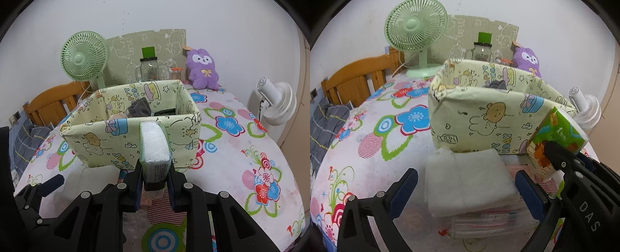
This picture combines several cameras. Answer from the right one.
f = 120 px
Operator: Measure how far the point at (426, 232) and the purple plush at (527, 58) are from each other. Reply in plain English.
Robot: About 635 millimetres, straight-line.
Operator: whats closer to the camera the purple plush at (527, 58) or the point at (471, 188)
Reply in plain English.
Robot: The point at (471, 188) is closer.
Operator: The point at (420, 127) — depth? Reply in plain English.
Robot: Approximately 200 millimetres.
Operator: how far behind the point at (405, 147), depth-wise, is the point at (423, 39)? Reply in plain English.
Robot: 102 millimetres farther.
Operator: the depth at the point at (522, 165)? Reply in plain English.
Robot: The camera is 158 millimetres from the point at (522, 165).
Operator: I need to know which is nearer the camera, the point at (426, 232) or the point at (481, 41). Reply in plain English.
Robot: It looks like the point at (426, 232) is nearer.
